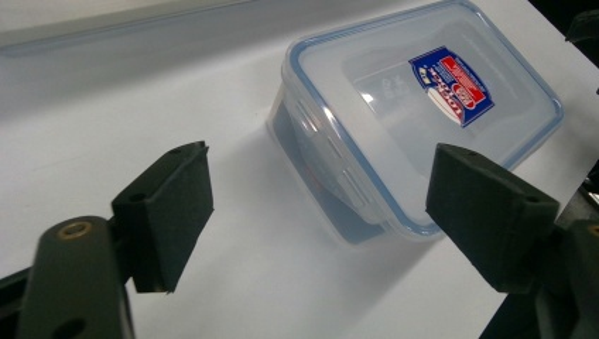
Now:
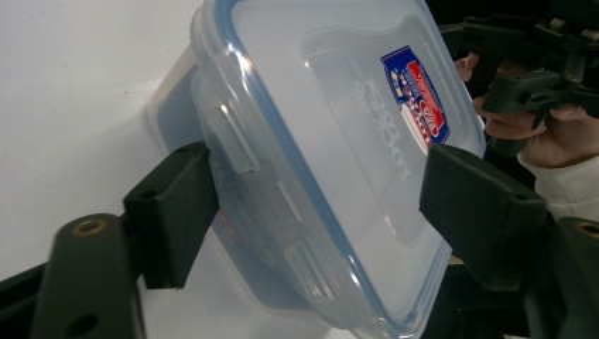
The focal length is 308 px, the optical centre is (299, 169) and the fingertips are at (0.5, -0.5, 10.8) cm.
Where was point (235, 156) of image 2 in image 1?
[309, 131]
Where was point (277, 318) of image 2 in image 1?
[359, 253]
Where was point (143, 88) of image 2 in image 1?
[265, 109]
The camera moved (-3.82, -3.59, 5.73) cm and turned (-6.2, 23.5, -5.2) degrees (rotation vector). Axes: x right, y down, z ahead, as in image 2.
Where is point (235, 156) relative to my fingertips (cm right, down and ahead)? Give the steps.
In image 1: (309, 131)
Lens distortion: small
Corrected for the turn = (309, 131) rotated by (6.2, -23.5, 5.2) degrees = (181, 87)
Disparity in y = 87 - 156 = -69 px
Pixels from centre = 87 - 169 = -82 px
Depth = (focal length * move down - pixels from centre * move ahead) / disparity = (308 * (-3.59) - (-82) * 5.73) / (-69) = (-1105.72 - (-469.86)) / (-69) = -635.86 / (-69) = 9.2 cm
Right of the camera = (x - centre x) * depth / focal length = (235 - 299) * 9.2 / 308 = -1.9 cm
Down from the camera = (y - centre y) * depth / focal length = (156 - 169) * 9.2 / 308 = -0.4 cm
Offset = (right, down, depth) - fingertips = (-1.9, -0.4, 9.2) - (0.5, -0.5, 10.8) = (-2.4, 0.1, -1.6) cm
Between the fingers? maybe
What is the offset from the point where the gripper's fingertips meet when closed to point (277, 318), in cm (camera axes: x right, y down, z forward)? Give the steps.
In image 1: (359, 253)
Lens distortion: small
Corrected for the turn = (359, 253) rotated by (6.2, -23.5, 5.2) degrees = (225, 218)
Disparity in y = 218 - 318 = -100 px
Pixels from centre = 218 - 169 = 49 px
Depth = (focal length * move down - pixels from centre * move ahead) / disparity = (308 * (-3.59) - 49 * 5.73) / (-100) = (-1105.72 - 280.77) / (-100) = -1386.49 / (-100) = 13.9 cm
Right of the camera = (x - centre x) * depth / focal length = (277 - 299) * 13.9 / 308 = -1.0 cm
Down from the camera = (y - centre y) * depth / focal length = (318 - 169) * 13.9 / 308 = 6.7 cm
Offset = (right, down, depth) - fingertips = (-1.0, 6.7, 13.9) - (0.5, -0.5, 10.8) = (-1.5, 7.2, 3.1) cm
Between the fingers? no
